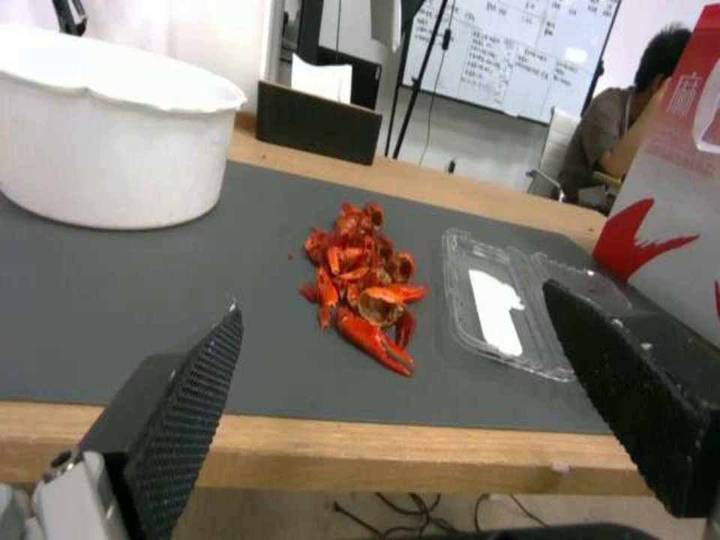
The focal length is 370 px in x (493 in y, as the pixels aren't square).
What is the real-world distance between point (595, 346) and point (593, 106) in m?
2.148

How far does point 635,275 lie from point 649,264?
0.024m

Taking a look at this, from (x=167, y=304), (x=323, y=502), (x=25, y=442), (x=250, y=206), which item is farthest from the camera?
(x=323, y=502)

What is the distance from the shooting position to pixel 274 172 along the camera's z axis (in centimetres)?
53.9

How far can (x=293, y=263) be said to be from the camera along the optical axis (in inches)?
13.77

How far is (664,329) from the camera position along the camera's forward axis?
0.282 ft

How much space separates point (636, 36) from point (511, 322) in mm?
3433

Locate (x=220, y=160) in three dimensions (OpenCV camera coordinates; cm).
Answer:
(-13.7, -8.5, 36.6)

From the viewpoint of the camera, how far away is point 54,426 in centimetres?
17.7

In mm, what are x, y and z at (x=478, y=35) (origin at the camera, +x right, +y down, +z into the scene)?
(837, -1247, 2540)

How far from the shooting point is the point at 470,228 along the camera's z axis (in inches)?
22.45

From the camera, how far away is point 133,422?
0.068 metres

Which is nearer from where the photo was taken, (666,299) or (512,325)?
(512,325)

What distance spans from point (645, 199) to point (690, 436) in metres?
0.588

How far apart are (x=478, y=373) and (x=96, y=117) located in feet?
1.053

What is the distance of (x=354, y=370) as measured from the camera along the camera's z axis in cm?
25.7

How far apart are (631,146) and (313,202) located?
1770 mm

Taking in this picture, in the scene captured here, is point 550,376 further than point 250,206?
No

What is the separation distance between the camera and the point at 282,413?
21.5 cm

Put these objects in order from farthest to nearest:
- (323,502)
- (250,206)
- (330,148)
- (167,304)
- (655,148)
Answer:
(323,502) → (330,148) → (655,148) → (250,206) → (167,304)

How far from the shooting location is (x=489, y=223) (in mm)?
618

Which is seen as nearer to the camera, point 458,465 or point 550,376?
point 458,465

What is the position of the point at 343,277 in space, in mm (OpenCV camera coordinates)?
(-14, 3, 330)
